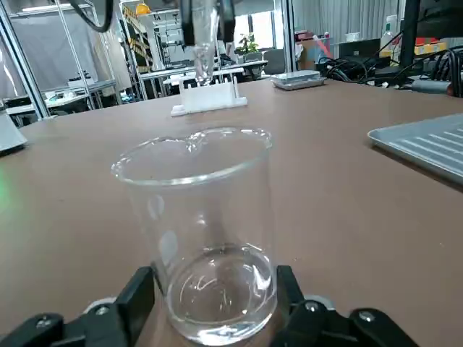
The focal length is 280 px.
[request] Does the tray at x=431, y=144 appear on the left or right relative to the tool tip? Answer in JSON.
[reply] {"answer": "right"}
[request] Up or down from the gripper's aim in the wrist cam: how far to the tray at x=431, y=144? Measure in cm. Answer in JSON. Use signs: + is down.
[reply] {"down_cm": -7.0}
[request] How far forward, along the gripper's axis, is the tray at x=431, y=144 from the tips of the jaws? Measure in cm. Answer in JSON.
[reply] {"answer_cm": 19.3}
